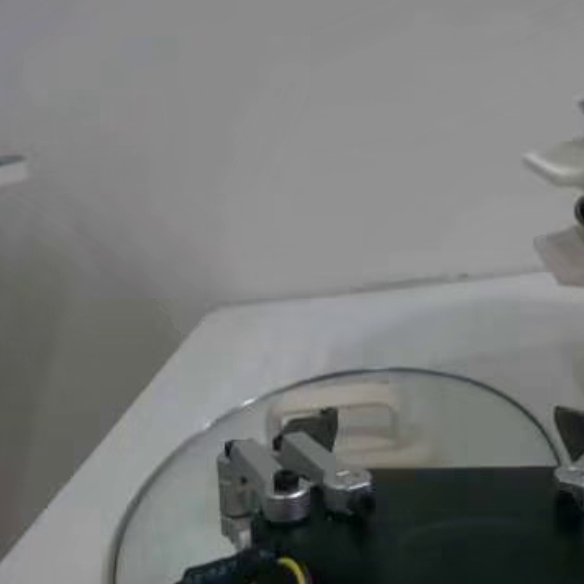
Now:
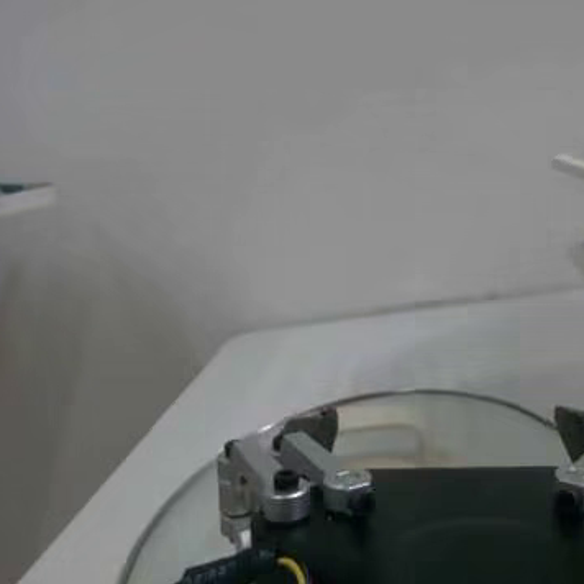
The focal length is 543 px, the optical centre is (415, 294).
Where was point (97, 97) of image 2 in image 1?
[71, 69]
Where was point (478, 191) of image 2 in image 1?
[453, 175]
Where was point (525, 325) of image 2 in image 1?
[495, 307]
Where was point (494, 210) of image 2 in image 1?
[468, 195]
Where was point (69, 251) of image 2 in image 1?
[43, 224]
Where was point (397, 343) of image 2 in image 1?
[372, 322]
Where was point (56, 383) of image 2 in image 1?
[30, 355]
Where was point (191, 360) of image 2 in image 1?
[167, 334]
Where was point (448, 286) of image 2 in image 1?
[422, 266]
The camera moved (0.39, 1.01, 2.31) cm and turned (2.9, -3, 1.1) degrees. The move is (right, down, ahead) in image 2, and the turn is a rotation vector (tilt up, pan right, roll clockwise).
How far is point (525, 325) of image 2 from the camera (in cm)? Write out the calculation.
In image 1: (495, 307)
Lens distortion: small
Corrected for the turn = (495, 307) rotated by (-2.9, 3, -1.1) degrees = (525, 333)
Parallax in y = 333 - 325 = 8 px, too small to triangulate
Depth ≈ 58.0 cm
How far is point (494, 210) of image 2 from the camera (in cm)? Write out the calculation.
In image 1: (468, 195)
Lens distortion: small
Corrected for the turn = (468, 195) rotated by (-2.9, 3, -1.1) degrees = (495, 221)
Parallax in y = 221 - 210 = 11 px
Pixels from centre = 221 - 294 = -73 px
Depth = (focal length * move down - pixels from centre * move ahead) / parallax = (543 * 1.01 - (-73) * 2.31) / 11 = (548.43 - (-168.63)) / 11 = 717.06 / 11 = 65.2 cm
